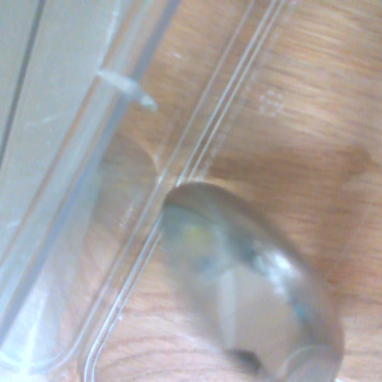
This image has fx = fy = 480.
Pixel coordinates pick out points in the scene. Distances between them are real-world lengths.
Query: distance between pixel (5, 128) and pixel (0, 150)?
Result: The Euclidean distance from pixel (5, 128) to pixel (0, 150) measures 0.016 meters.
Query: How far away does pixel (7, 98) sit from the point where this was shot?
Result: Measured from the camera, pixel (7, 98) is 0.354 meters away.
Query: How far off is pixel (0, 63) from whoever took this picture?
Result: The distance from the camera to pixel (0, 63) is 0.352 meters.
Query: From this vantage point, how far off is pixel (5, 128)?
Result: The scene depth at pixel (5, 128) is 0.356 meters.
